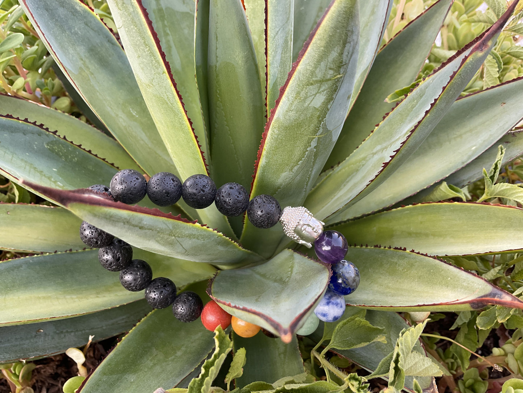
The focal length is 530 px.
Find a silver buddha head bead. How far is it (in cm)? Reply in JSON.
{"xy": [300, 225], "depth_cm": 15.1}
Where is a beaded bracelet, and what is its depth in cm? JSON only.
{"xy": [228, 207], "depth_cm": 15.3}
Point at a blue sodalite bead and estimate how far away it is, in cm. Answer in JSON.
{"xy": [330, 306], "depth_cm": 15.5}
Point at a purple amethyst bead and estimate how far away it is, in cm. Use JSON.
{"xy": [331, 247], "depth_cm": 15.4}
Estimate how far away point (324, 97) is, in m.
0.138
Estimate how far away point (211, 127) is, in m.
0.185
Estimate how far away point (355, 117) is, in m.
0.204
